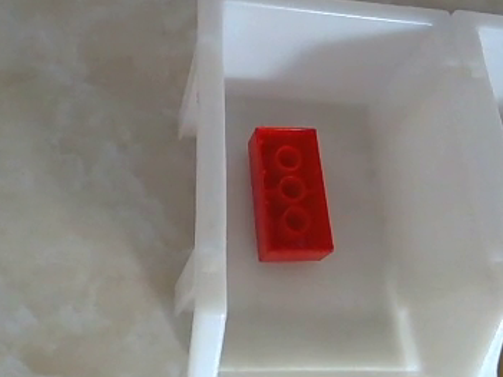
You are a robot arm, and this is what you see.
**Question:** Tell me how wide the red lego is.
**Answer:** That'd be about 35 millimeters.

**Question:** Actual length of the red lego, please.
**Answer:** 65 millimeters end to end.

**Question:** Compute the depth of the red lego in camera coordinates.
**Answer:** The red lego sits about 276 millimeters away.

